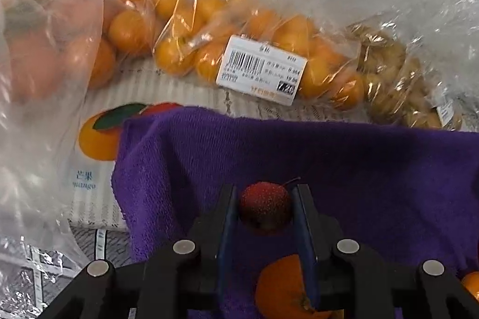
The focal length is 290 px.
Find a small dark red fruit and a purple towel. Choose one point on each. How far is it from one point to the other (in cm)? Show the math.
Small dark red fruit: pixel (264, 205), depth ≈ 10.5 cm
Purple towel: pixel (413, 195), depth ≈ 19.4 cm
Offset in the image plane ≈ 11.9 cm
Depth offset = 19.4 - 10.5 = 8.9 cm
Distance = sqrt(offset in the image plane^2 + depth offset^2) = sqrt(11.9^2 + 8.9^2) = 14.9 cm
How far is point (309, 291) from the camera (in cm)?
7.1
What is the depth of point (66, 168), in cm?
14.0
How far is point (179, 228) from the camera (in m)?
0.129
